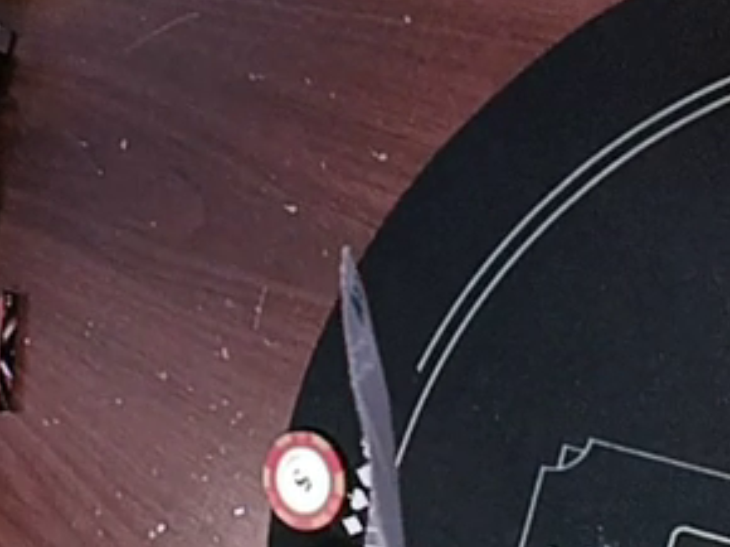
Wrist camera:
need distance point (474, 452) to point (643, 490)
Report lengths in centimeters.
approx 6.2 centimeters
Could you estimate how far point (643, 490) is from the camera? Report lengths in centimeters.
It's roughly 26.2 centimeters from the lens.
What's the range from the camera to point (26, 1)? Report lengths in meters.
0.508 meters, roughly.
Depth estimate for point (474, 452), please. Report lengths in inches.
11.7 inches or so.
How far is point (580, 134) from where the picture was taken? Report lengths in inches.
About 11.4 inches from the camera.
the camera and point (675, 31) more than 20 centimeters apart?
yes
